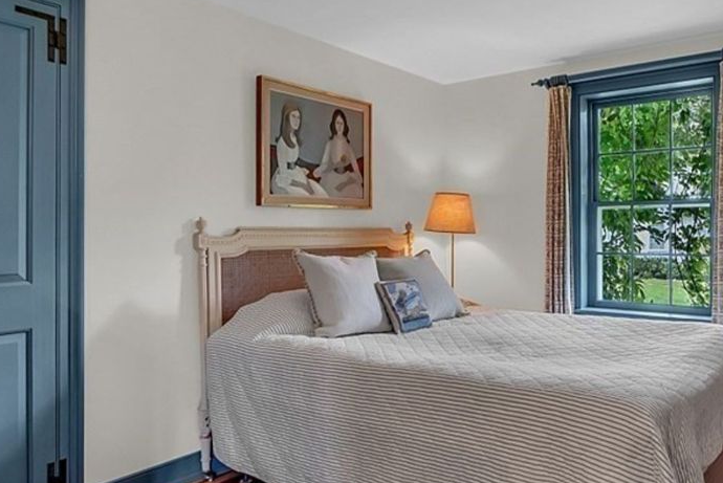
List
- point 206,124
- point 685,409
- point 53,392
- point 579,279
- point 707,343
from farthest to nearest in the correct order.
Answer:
1. point 579,279
2. point 206,124
3. point 53,392
4. point 707,343
5. point 685,409

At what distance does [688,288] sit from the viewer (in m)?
3.41

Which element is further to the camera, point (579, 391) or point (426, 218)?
point (426, 218)

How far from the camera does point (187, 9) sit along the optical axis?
9.99 feet

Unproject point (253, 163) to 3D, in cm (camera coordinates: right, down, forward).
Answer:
(-56, -42, 332)

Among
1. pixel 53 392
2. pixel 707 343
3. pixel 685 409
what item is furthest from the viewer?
pixel 53 392

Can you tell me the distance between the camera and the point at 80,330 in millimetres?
2689

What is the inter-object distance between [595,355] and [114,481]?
85.0 inches

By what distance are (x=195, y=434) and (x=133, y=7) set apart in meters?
2.03

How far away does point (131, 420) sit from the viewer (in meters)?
2.84

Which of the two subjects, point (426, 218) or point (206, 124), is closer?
point (206, 124)

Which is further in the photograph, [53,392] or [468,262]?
[468,262]

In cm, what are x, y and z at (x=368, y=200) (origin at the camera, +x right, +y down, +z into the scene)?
(7, -27, 389)

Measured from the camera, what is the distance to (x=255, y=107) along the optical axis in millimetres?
3326

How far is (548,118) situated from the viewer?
12.8ft

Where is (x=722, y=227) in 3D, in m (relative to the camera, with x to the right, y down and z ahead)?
(2.09, -0.08, 3.05)

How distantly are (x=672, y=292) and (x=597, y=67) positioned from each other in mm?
1572

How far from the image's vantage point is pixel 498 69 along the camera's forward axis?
4084 millimetres

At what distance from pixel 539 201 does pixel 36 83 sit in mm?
2923

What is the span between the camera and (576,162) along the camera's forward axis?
150 inches

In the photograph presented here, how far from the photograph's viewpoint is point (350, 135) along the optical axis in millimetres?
3781

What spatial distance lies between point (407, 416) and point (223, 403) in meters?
1.18

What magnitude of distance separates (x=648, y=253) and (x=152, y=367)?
299cm
